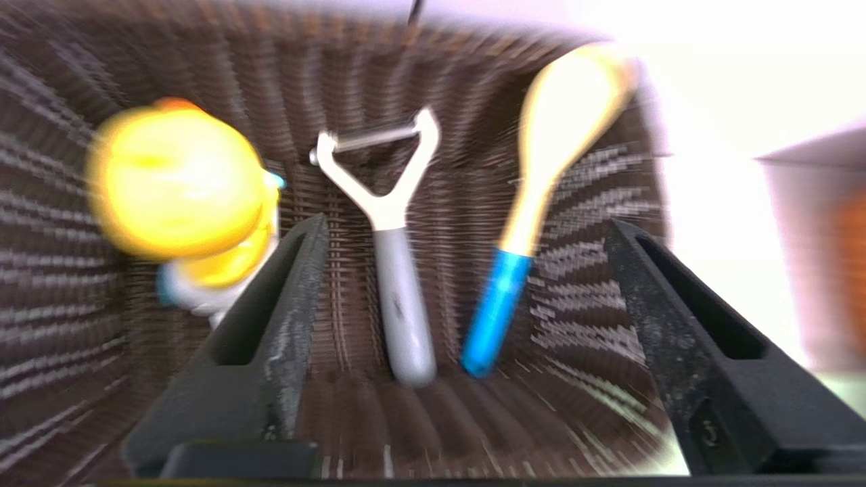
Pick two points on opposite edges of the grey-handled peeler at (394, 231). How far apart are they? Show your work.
Real size ≈ 15.0 cm
Edge pixels: (371, 129), (430, 381)
Size in the image = sqrt((430 - 371)^2 + (381 - 129)^2) = 259 px
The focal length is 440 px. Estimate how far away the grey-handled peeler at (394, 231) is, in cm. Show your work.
Depth = focal length * real size / size in the image = 440 * 15.0 / 259 = 25.5 cm
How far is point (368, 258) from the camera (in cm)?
28.1
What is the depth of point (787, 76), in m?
0.249
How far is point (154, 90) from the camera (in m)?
0.214
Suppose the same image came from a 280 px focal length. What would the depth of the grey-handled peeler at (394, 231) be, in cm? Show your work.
Depth = focal length * real size / size in the image = 280 * 15.0 / 259 = 16.2 cm
